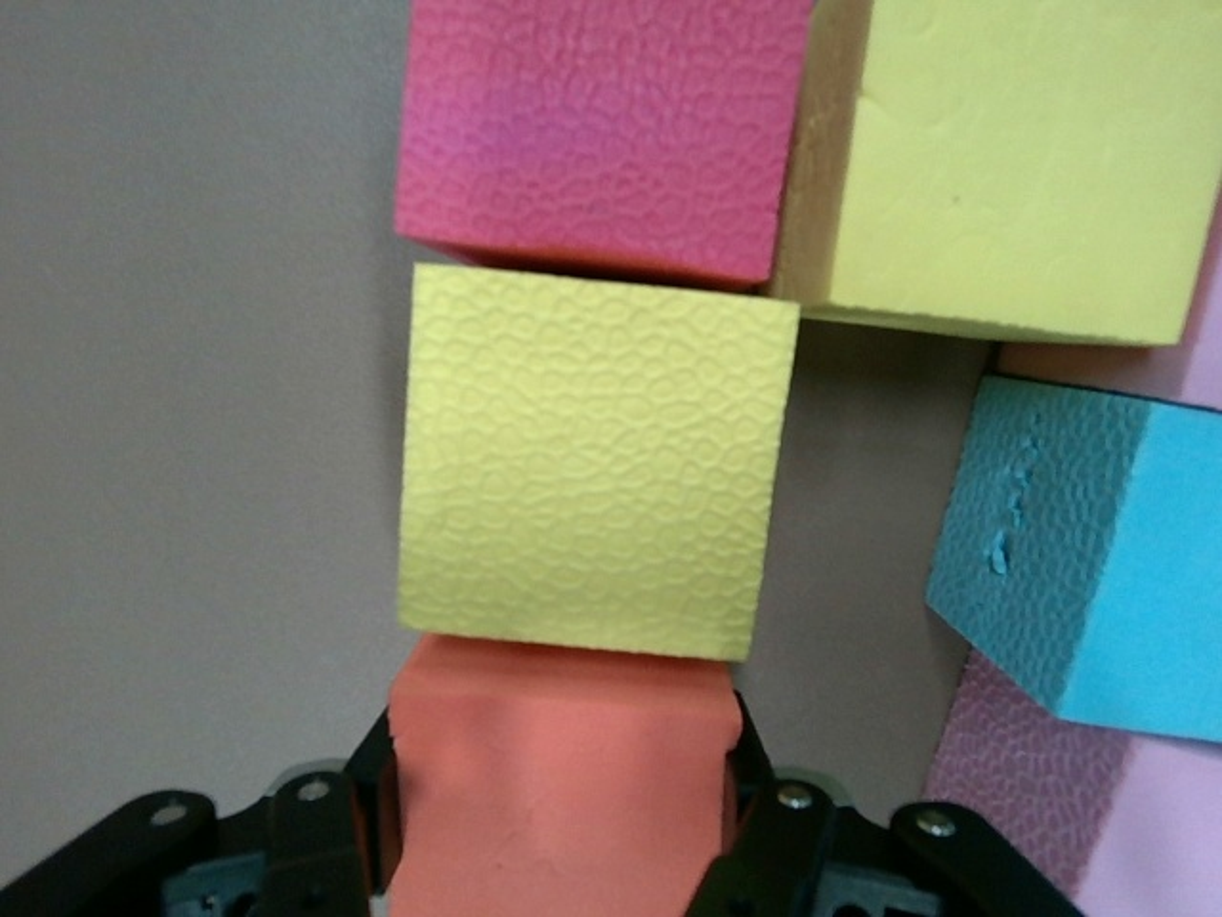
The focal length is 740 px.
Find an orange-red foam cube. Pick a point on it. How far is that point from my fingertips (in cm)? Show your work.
Where the fingertips would meet: pixel (570, 746), depth ≈ 16.4 cm
Orange-red foam cube: pixel (566, 763), depth ≈ 12.4 cm
Ahead = object depth − fingertip depth = 12.4 − 16.4 = -4.0 cm
Right of the fingertips ≈ 0.2 cm
Down from the fingertips ≈ -1.2 cm
Total distance = √(ahead² + right² + down²) = √((-4.0)² + 0.2² + (-1.2)²) = 4.2 cm
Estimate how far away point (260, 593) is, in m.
0.187
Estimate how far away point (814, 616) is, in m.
0.190
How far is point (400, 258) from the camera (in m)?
0.171
